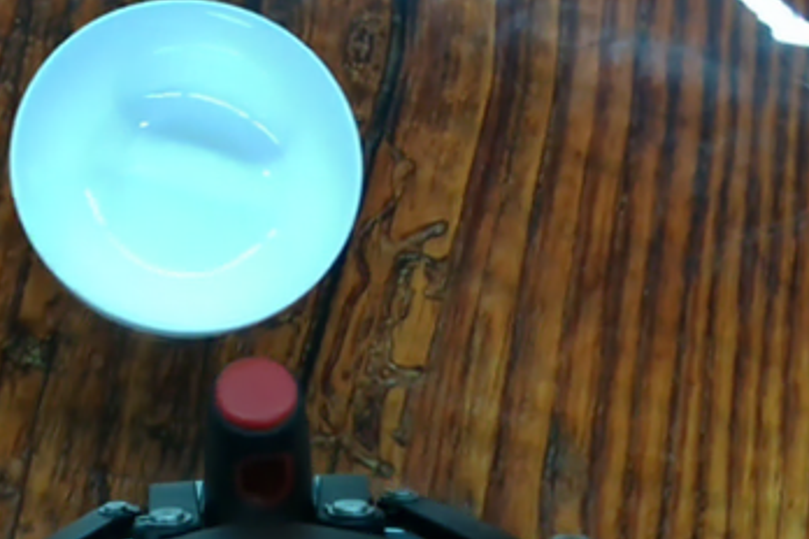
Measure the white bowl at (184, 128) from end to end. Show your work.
Real size: about 15.5 cm
Opposite edges: (63, 42), (308, 287)
Apparent size = sqrt((308 - 63)^2 + (287 - 42)^2) = 346 px
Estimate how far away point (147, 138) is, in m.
0.52
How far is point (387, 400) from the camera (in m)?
0.53
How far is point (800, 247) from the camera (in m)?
0.58
